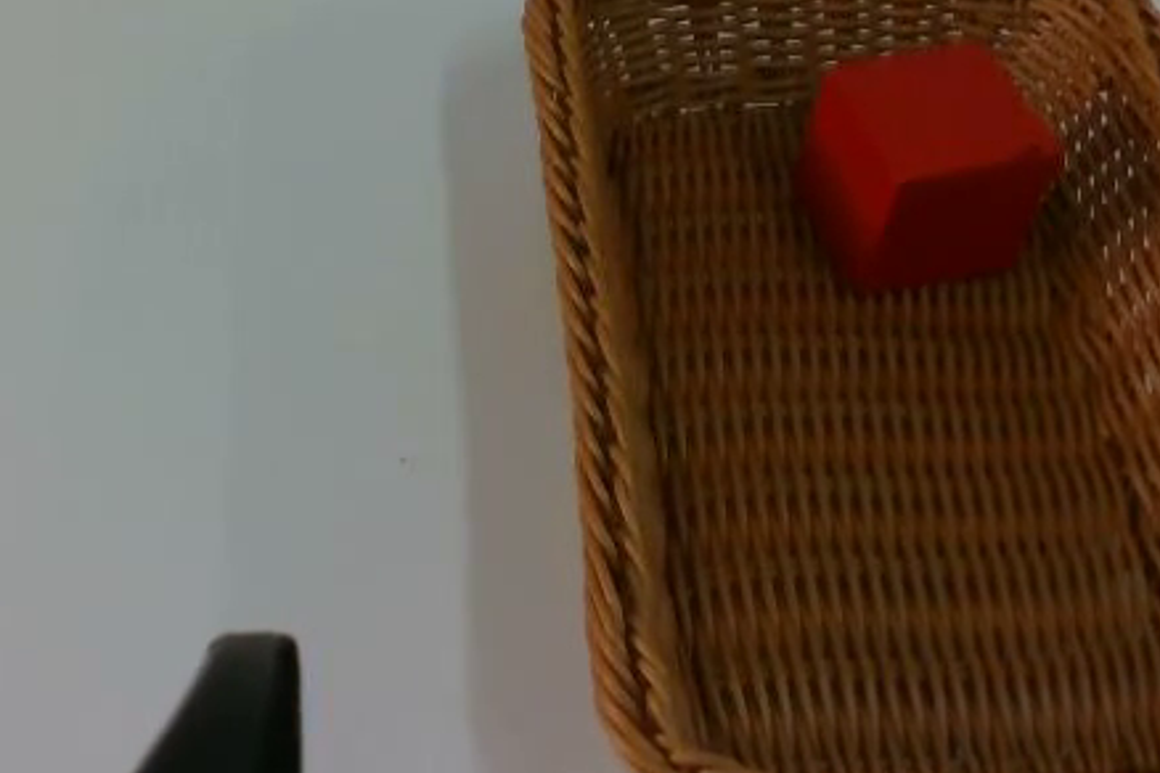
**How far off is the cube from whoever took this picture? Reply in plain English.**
Maybe 17.8 inches.

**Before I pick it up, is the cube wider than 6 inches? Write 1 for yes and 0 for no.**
0

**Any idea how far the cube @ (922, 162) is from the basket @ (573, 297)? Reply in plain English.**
About 4.3 inches.

